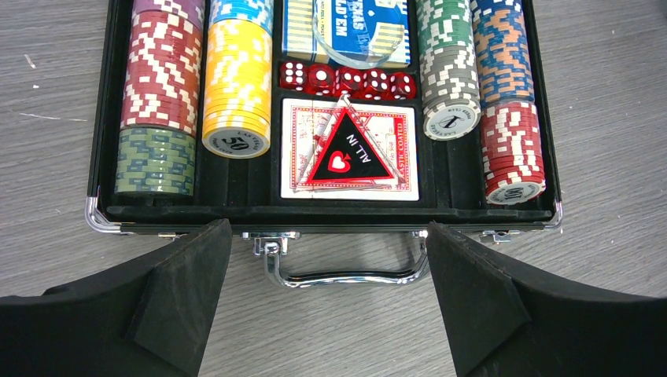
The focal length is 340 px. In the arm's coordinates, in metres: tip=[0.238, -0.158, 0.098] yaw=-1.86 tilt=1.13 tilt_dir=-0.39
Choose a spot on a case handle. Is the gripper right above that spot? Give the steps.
Case handle: at (271, 245)
Where the gripper would land: (302, 246)
Gap right in the image ≈ -0.021 m
Gap up in the image ≈ -0.002 m
Image right, in the arm's axes = (cos(yaw), sin(yaw)) = (cos(-1.86), sin(-1.86)) = (-0.285, -0.958)
Image up, in the arm's axes = (-sin(yaw), cos(yaw)) = (0.958, -0.285)
Move = gap right × image right + gap up × image up = -0.021 × (-0.285, -0.958) + (-0.002) × (0.958, -0.285) = (0.004, 0.021) m
New position = tip + move = (0.238, -0.158) + (0.004, 0.021) = (0.242, -0.137) m
Distance to move = √(0.004² + 0.021²) = 0.021 m
Lined up (within 0.02 m)? 0.021 ≥ 0.02, so no
